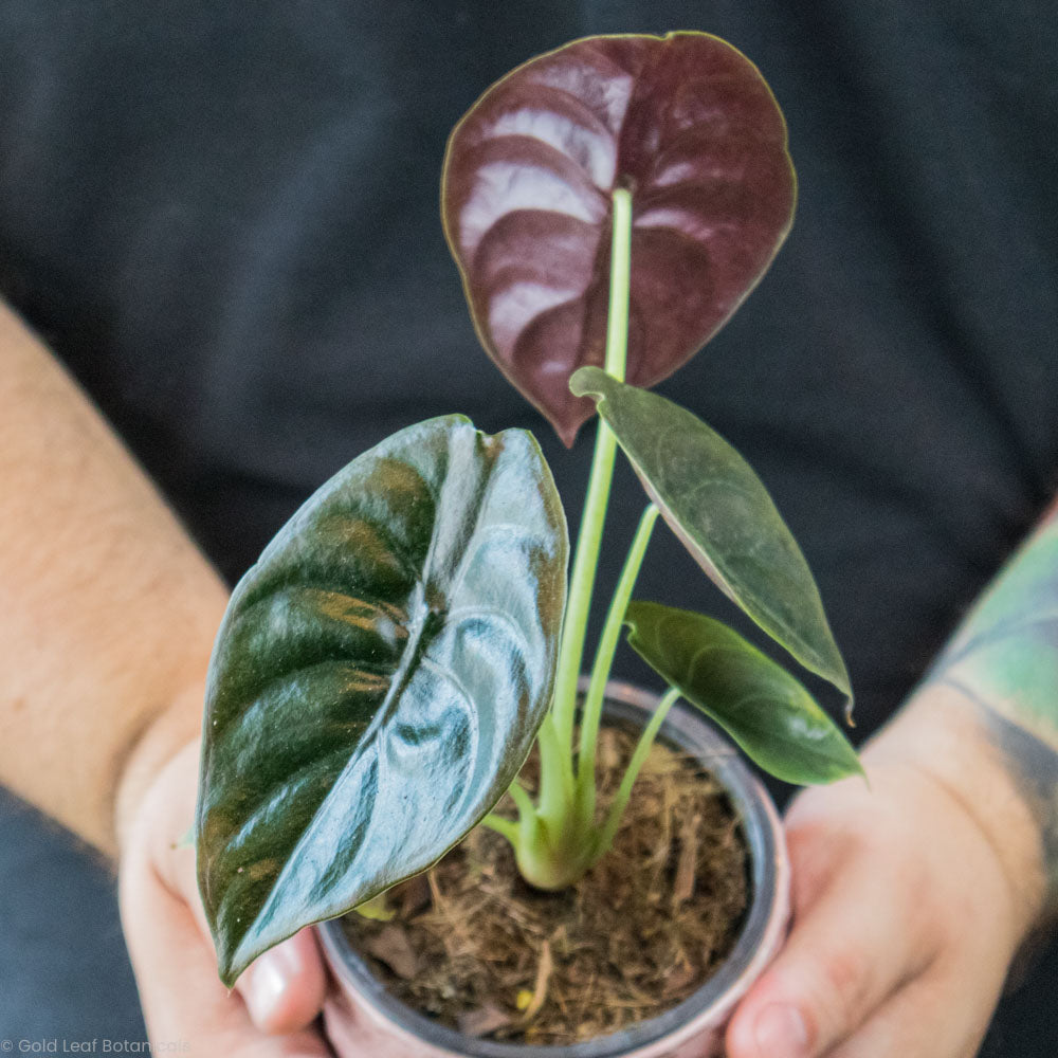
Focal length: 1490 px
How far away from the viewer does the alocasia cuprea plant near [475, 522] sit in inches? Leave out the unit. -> 11.8
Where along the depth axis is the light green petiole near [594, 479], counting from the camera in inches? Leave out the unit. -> 14.3
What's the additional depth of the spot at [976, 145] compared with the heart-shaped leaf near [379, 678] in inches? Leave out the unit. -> 9.6
